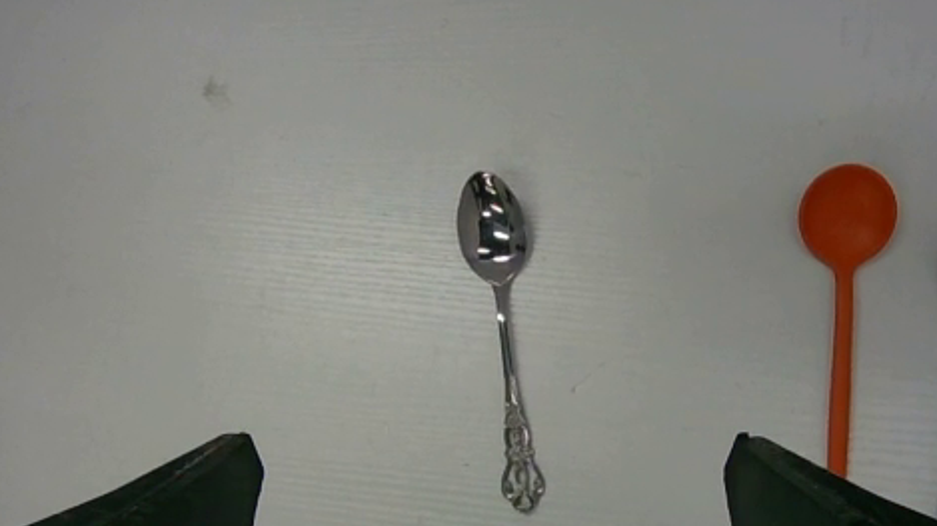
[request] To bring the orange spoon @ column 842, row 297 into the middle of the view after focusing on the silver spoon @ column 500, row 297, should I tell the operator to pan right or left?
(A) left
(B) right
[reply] B
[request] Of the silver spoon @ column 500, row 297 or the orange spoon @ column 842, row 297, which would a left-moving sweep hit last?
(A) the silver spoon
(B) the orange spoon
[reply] A
